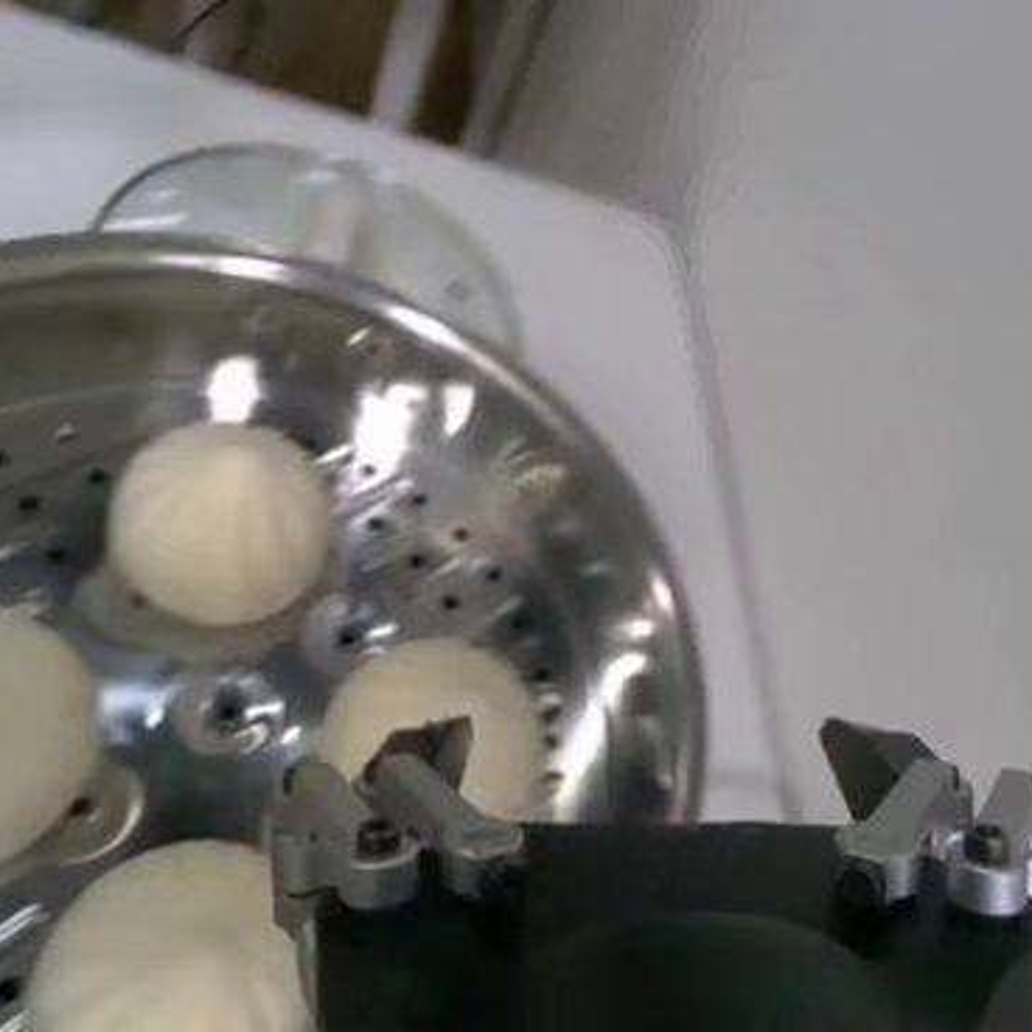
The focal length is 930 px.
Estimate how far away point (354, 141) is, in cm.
74.8
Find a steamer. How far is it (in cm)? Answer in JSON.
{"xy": [626, 601], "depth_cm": 33.9}
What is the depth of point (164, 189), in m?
0.629
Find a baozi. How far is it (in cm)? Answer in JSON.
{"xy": [220, 525], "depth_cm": 31.1}
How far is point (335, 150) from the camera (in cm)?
73.3
